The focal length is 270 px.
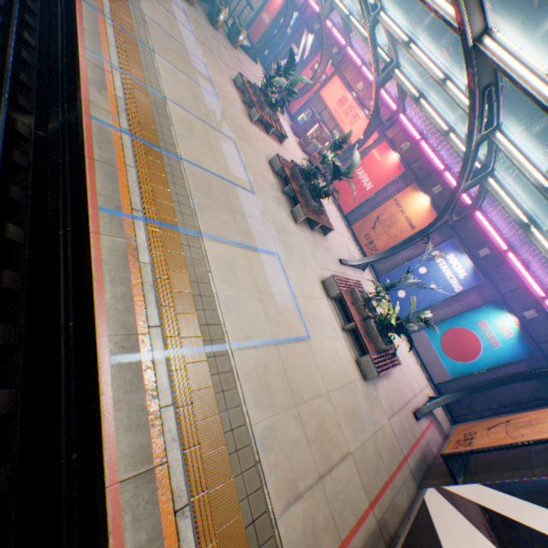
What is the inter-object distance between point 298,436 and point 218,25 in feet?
84.7

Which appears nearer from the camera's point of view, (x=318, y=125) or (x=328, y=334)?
(x=328, y=334)

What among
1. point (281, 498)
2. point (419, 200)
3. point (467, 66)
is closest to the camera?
point (281, 498)

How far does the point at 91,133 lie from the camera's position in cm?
628

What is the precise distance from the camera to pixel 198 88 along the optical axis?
39.5 ft

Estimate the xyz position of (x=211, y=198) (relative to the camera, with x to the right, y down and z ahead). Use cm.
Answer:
(-191, -233, 842)

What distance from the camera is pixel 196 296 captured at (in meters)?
6.05

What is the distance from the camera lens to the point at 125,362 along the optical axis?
14.3 ft

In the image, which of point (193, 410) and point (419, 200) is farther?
point (419, 200)

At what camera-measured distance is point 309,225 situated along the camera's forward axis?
13.3 metres

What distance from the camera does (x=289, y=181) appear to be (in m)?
12.7

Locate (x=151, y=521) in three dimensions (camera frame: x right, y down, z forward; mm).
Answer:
(-1602, 3255, 3598)

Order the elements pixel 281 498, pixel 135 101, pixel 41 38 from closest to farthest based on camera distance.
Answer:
pixel 281 498 → pixel 135 101 → pixel 41 38

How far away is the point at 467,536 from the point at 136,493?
5.18 metres

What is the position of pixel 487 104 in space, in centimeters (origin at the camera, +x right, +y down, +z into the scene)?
(569, -453, 730)

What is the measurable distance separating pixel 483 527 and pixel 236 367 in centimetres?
494

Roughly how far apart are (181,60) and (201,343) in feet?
43.5

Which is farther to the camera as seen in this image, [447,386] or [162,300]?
[447,386]

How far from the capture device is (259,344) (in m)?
6.67

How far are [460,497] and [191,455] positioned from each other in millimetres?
5465

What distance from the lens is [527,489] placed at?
504 centimetres

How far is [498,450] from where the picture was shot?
8992 mm

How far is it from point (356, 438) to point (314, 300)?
431 centimetres
